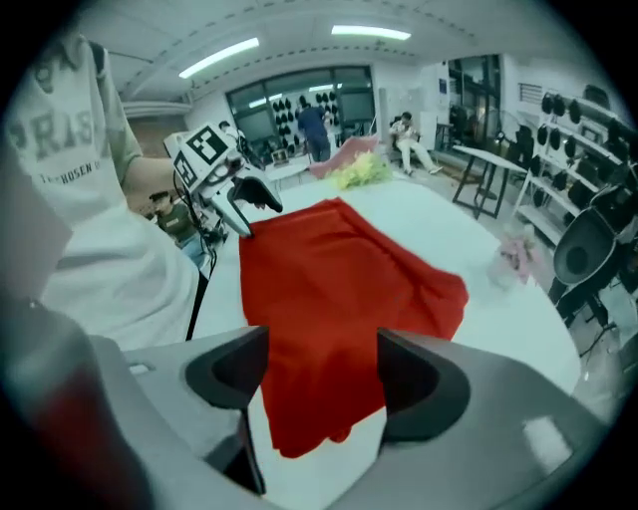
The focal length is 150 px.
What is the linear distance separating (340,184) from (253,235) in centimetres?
32.0

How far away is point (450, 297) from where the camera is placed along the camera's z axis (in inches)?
6.30

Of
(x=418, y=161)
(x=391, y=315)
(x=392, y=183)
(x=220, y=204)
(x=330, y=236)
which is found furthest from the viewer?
(x=418, y=161)

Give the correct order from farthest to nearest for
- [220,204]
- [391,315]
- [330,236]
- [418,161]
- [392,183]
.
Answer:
[418,161]
[392,183]
[330,236]
[220,204]
[391,315]

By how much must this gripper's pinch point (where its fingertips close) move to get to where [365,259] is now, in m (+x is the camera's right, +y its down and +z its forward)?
(0.081, -0.047, 0.125)

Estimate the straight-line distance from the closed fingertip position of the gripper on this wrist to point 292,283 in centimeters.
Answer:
12.5

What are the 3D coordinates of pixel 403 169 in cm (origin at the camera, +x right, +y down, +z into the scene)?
(180.8, -182.7, 270.9)

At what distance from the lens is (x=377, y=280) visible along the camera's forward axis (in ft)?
0.671

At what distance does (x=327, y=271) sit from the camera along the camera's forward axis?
0.230 metres

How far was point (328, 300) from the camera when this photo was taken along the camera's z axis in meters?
0.199

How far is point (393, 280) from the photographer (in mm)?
200

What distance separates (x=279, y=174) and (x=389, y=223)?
1.316m

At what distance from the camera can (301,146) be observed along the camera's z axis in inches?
136.09

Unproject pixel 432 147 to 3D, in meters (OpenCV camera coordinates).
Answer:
(2.937, -2.781, 2.840)

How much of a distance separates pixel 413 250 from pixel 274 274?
9.36 inches

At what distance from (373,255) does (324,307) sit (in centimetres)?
11.3

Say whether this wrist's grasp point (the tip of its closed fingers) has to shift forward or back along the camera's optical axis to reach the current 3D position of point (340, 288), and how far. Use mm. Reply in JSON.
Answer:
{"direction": "forward", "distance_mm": 100}

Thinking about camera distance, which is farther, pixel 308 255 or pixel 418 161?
pixel 418 161

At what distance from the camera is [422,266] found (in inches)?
7.69

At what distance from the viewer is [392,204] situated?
33.8cm

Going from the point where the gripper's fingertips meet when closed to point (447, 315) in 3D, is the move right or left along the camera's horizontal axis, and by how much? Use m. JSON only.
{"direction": "right", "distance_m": 0.169}

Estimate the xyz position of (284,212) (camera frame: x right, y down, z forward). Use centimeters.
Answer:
(-9.8, -12.6, 42.8)

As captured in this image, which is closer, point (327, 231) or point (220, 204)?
point (220, 204)

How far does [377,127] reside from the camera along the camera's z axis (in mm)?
3108

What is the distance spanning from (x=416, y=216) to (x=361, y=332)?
273 mm

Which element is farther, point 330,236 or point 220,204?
point 330,236

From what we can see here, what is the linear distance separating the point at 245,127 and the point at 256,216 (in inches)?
169.06
